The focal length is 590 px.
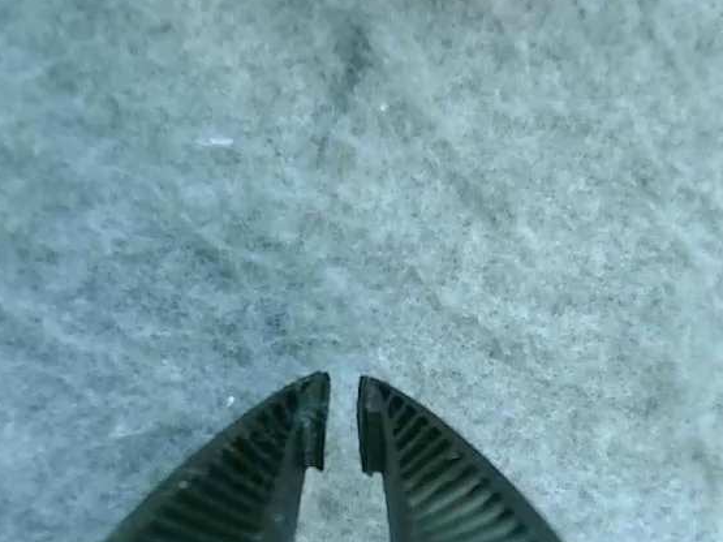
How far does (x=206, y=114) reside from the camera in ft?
0.430

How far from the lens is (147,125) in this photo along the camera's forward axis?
12.9 centimetres

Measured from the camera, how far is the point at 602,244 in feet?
0.464

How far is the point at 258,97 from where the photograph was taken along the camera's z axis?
133 millimetres

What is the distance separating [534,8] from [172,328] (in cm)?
11.4

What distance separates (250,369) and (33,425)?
4.4 centimetres

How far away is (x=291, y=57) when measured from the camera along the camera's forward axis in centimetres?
13.5

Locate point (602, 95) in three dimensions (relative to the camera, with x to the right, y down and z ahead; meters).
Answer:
(0.060, -0.043, 0.145)

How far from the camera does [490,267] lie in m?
0.137

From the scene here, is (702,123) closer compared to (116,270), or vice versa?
(116,270)

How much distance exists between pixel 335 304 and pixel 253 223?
2.5cm

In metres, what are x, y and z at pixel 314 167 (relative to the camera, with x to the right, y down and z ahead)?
(-0.011, -0.023, 0.133)

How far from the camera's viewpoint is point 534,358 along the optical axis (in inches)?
5.39

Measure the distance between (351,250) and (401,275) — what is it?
0.042 feet

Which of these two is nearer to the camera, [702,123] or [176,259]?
[176,259]

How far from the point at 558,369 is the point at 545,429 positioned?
1.4cm

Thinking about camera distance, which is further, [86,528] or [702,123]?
[702,123]

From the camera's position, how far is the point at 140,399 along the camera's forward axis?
12.4cm

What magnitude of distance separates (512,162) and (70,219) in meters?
0.099

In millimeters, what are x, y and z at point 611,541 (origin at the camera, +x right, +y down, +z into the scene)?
(59, 64, 136)

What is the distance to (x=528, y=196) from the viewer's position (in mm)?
140
